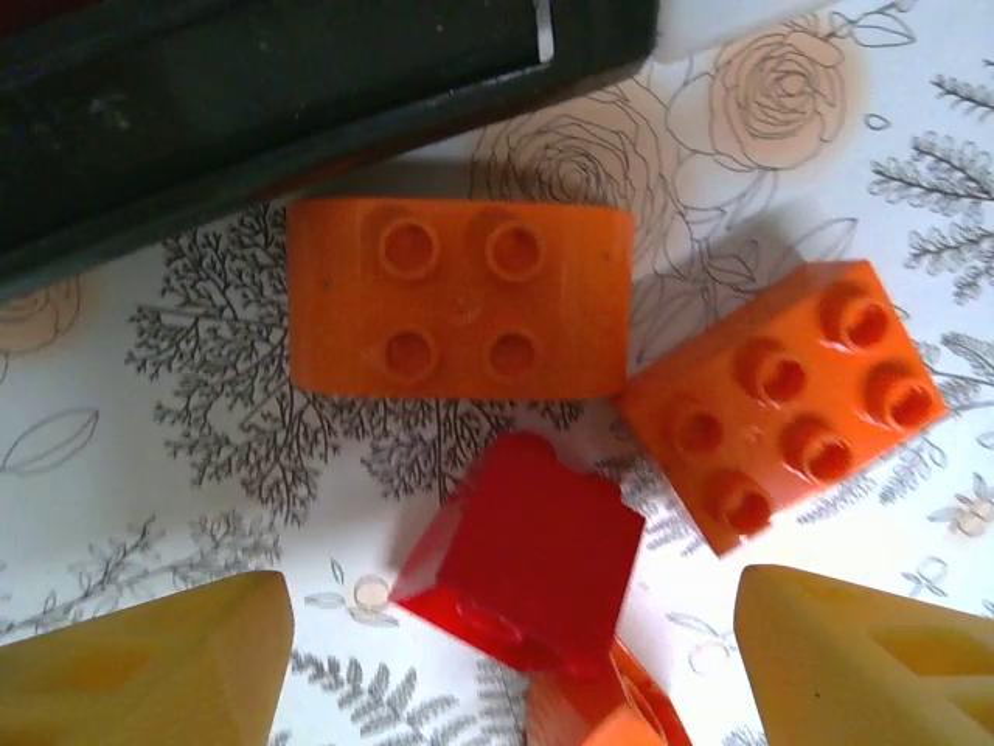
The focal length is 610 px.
[request] If a laser dot intended for the six-stud orange brick at column 777, row 404 fell on the translucent red brick at column 521, row 568, would the dot be off to the right or left of where it should be?
[reply] left
[request] After turning the picture upside down, would the translucent red brick at column 521, row 568 end up nearer the bottom edge than the six-stud orange brick at column 777, row 404?
[reply] no
[request] A hand sweeping in sideways from the left side of the frame would come level with which one first, the four-stud orange brick at column 458, row 296 or the six-stud orange brick at column 777, row 404?
[reply] the four-stud orange brick
